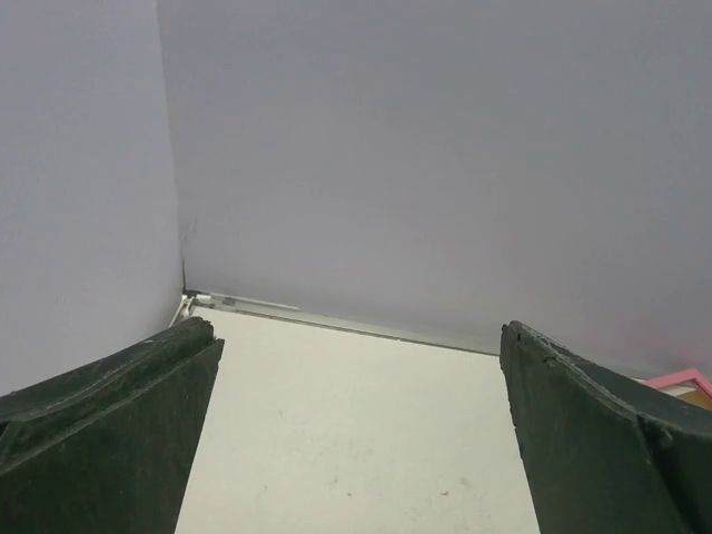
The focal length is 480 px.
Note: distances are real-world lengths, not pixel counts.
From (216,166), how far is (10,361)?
1.260 feet

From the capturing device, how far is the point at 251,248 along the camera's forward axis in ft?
2.701

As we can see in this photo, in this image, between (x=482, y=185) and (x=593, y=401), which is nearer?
(x=593, y=401)

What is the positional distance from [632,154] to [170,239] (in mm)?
701

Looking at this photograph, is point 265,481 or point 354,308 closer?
point 265,481

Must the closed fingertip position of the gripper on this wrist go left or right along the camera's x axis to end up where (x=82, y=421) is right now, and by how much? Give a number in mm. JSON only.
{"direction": "left", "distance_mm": 47}

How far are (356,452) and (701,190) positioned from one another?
0.635 metres

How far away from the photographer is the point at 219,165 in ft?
2.366

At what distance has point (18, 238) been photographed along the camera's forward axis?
16.35 inches

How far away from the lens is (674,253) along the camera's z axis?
2.477ft

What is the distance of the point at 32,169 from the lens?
41.9 centimetres

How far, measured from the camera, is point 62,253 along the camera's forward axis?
487 mm

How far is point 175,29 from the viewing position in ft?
1.965

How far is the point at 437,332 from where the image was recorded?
3.011ft

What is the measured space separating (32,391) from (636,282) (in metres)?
0.892

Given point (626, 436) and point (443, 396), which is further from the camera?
point (443, 396)

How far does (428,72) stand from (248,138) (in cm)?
26.5

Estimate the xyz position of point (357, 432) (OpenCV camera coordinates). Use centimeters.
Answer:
(0.3, 25.6, 74.1)

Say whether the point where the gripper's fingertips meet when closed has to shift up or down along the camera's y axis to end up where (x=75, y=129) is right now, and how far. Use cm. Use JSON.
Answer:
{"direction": "up", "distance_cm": 15.0}

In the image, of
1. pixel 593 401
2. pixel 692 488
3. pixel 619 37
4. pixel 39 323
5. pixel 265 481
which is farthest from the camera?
pixel 265 481

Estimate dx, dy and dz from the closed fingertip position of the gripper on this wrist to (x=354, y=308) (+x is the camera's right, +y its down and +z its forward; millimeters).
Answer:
(-2, 59, 748)

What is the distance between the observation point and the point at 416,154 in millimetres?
681

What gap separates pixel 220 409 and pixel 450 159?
503 mm

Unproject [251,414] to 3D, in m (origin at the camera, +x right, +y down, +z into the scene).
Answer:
(-0.158, 0.225, 0.736)

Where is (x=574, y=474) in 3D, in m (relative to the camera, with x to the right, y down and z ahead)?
(0.043, 0.041, 0.092)

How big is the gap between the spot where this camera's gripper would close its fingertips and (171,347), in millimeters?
55

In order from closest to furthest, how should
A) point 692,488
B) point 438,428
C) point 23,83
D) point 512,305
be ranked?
1. point 692,488
2. point 23,83
3. point 438,428
4. point 512,305
